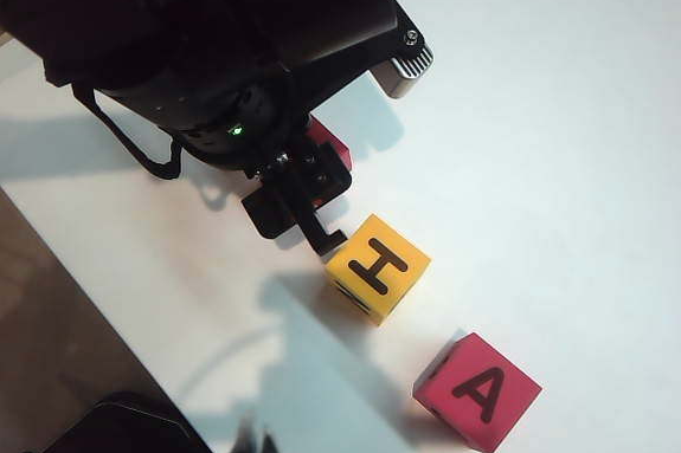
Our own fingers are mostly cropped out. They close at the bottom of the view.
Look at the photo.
* **fingers to the red block at pixel x=476, y=392 forward along the gripper's axis:** 17 cm.
* **lateral correction for the red block at pixel x=476, y=392:** Right.
